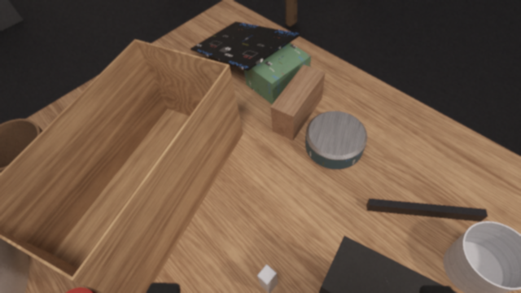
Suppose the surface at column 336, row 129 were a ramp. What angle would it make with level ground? 0°
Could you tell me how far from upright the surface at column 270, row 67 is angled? 90°
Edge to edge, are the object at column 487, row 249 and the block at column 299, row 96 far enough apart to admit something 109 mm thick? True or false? true
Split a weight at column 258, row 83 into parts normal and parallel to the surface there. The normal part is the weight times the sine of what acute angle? 0°
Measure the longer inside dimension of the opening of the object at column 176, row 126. 265 mm
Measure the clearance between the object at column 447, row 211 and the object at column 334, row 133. 56 mm
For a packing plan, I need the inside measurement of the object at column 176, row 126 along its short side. 140 mm
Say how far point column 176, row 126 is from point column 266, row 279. 291 mm
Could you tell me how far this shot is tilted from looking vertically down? 34°
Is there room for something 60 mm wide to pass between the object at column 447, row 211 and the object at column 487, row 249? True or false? false
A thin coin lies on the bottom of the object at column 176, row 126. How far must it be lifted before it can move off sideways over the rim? 138 mm
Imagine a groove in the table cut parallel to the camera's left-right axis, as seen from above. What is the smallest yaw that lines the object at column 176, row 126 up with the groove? 65°
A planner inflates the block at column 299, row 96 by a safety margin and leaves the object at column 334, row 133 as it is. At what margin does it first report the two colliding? 15 mm
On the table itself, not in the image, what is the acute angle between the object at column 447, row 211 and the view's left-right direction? 8°
